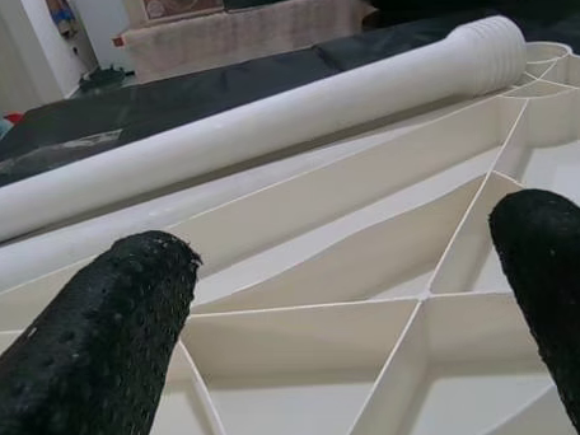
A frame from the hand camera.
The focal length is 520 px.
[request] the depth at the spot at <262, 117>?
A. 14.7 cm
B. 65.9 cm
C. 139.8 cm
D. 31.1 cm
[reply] D
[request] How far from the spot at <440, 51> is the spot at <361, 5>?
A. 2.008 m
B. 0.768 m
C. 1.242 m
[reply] B
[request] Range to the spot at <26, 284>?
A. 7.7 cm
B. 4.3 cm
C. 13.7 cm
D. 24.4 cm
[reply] D
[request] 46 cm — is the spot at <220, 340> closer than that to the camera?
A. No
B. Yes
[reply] B
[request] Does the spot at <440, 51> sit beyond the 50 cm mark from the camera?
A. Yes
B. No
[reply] B
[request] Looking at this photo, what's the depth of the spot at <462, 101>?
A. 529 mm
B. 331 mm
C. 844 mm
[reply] B
